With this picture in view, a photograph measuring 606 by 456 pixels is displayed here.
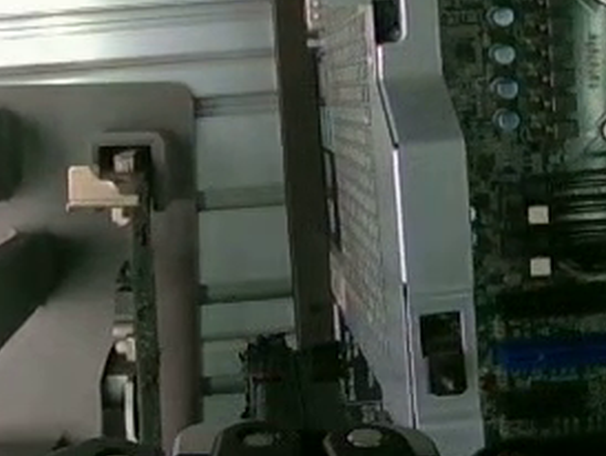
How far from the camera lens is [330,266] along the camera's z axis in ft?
1.17

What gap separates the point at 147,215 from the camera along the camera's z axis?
0.31 m

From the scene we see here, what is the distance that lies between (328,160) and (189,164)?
0.06 metres

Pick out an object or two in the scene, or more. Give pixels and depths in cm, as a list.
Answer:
- gpu (140,311): 29.8 cm

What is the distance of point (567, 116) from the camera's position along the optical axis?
0.35 meters

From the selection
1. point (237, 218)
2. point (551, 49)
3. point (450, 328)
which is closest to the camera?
point (450, 328)

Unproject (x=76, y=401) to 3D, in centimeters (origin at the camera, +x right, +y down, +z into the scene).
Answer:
(-9.6, 7.2, 37.1)

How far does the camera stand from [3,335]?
0.28 metres

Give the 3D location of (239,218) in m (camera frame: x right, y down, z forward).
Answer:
(-0.027, -0.005, 0.371)

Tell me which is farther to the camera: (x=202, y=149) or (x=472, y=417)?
(x=202, y=149)

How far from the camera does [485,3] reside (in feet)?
1.13

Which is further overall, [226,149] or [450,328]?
[226,149]

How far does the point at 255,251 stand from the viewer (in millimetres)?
373

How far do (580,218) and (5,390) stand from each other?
0.25 metres

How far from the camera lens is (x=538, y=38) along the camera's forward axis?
0.35m

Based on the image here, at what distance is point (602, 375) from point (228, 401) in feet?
0.51

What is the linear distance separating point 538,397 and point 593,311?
4.2cm

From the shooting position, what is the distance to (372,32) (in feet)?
0.70
